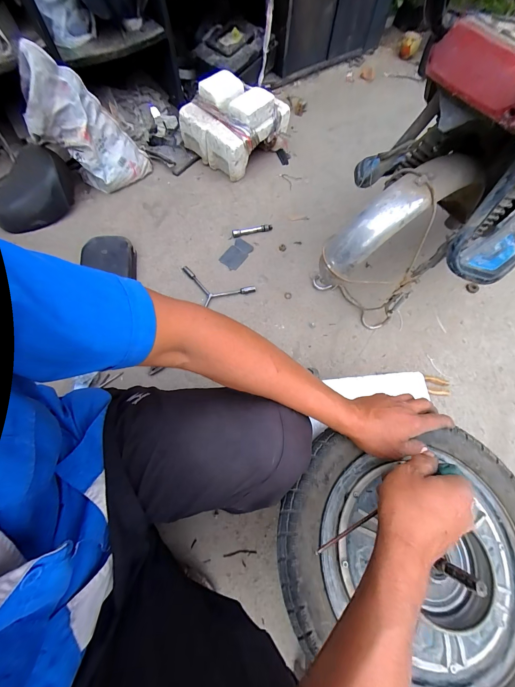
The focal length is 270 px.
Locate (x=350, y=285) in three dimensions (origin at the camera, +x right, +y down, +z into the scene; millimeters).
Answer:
(306, -192, 899)

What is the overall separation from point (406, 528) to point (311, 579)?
0.532 feet

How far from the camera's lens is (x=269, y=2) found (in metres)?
1.475

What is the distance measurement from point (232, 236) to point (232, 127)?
0.408 m

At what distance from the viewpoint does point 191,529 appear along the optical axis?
24.46 inches

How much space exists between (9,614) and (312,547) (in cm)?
30.1

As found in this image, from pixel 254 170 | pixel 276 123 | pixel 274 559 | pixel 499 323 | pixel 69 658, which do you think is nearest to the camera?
pixel 69 658

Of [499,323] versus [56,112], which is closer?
[56,112]

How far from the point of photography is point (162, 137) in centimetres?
112.4

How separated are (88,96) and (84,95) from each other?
0.010m

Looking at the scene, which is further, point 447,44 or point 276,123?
point 276,123

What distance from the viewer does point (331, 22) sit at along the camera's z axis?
57.00 inches

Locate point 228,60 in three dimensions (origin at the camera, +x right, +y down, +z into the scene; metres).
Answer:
(-0.139, -1.361, 1.274)

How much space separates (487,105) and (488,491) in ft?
1.610

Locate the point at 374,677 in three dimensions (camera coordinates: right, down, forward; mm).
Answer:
(84, 240, 204)

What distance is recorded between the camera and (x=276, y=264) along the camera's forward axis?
91.8 centimetres

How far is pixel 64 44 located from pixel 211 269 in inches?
31.11

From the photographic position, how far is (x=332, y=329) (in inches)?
32.79

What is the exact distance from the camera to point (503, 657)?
336 mm

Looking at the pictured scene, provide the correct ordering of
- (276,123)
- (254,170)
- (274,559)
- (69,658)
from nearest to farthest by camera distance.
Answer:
1. (69,658)
2. (274,559)
3. (276,123)
4. (254,170)

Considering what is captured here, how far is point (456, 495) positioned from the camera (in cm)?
27.9

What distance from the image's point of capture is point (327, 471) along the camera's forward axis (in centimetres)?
38.7

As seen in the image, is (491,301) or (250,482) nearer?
(250,482)
